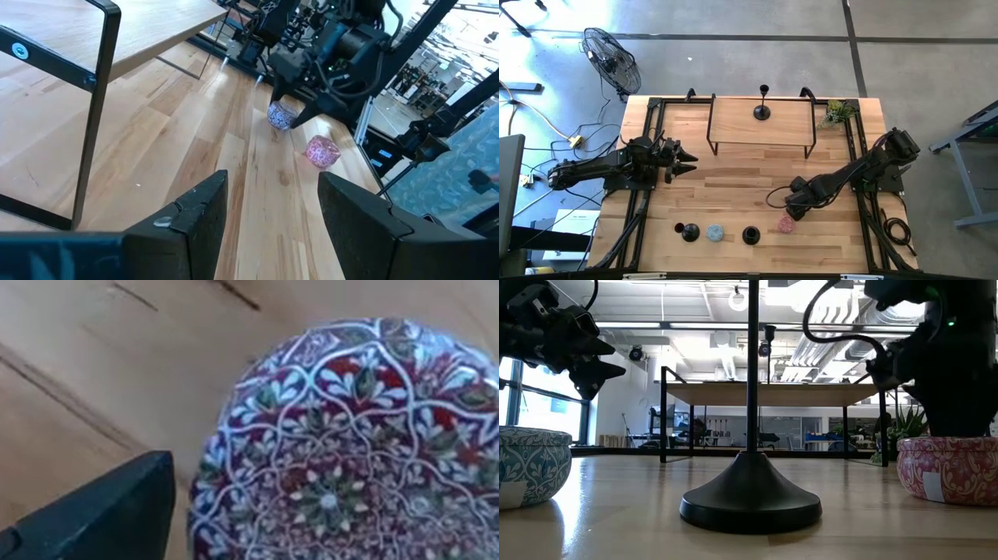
Determine whether the round patterned tin near (384, 505) is positioned at a distance of less than 10cm from the camera. -> yep
Tell me how far into the scene the spot at (485, 379) sits, measured from the camera. Give it in centimeters. A rough figure will do. -> The spot at (485, 379) sits 8cm from the camera.
depth from camera for the spot at (480, 505)
Give it in centimeters. A rough figure will do. -> The spot at (480, 505) appears at a camera distance of 8cm.
Estimate how far from the lens the spot at (376, 408) is. Give it in centimeters. A rough figure will do. -> Along the camera's viewing axis, the spot at (376, 408) is 8cm out.
In the actual world, the spot at (397, 499) is how far from the spot at (485, 379) (centimeters)? A rough figure will do. -> The vector from the spot at (397, 499) to the spot at (485, 379) has a length of 2cm.
Estimate the camera's range to the spot at (397, 499). Give it in centimeters. A rough figure will do. -> The distance between the camera and the spot at (397, 499) comes out to 9cm.
